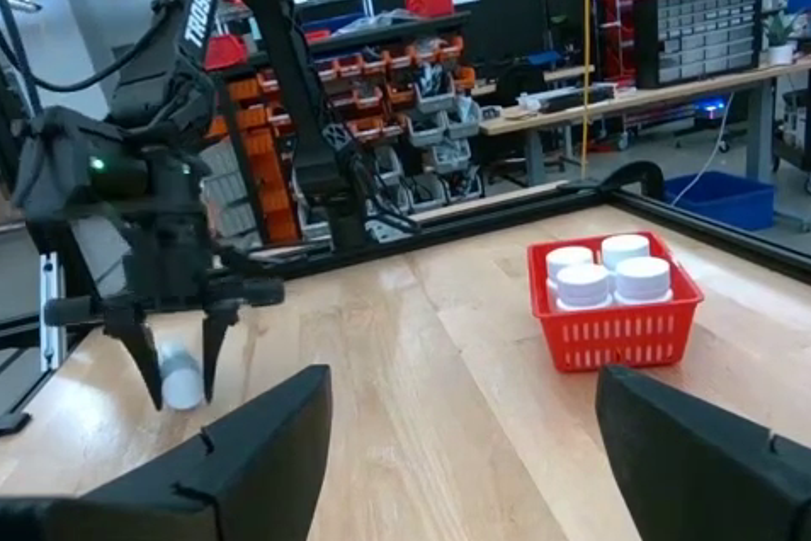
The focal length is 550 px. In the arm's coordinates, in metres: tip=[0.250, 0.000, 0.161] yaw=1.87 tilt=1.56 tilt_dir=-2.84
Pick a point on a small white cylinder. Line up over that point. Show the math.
Small white cylinder: at (177, 378)
Where the gripper would land: below the picture
Gap right in the picture ≈ -0.240 m
Gap up in the picture ≈ 0.308 m
Picture right, in the arm's axes = (cos(yaw), sin(yaw)) = (cos(1.87), sin(1.87)) = (-0.295, 0.956)
Picture up, in the arm's axes = (-sin(yaw), cos(yaw)) = (-0.956, -0.295)
Move = gap right × picture right + gap up × picture up = -0.240 × (-0.295, 0.956) + 0.308 × (-0.956, -0.295) = (-0.224, -0.320) m
Goal = tip + move = (0.250, 0.000) + (-0.224, -0.320) = (0.026, -0.320) m
Length of the move = √((-0.224)² + (-0.320)²) = 0.391 m
Lined up already (within 0.02 m)? 0.391 ≥ 0.02, so no
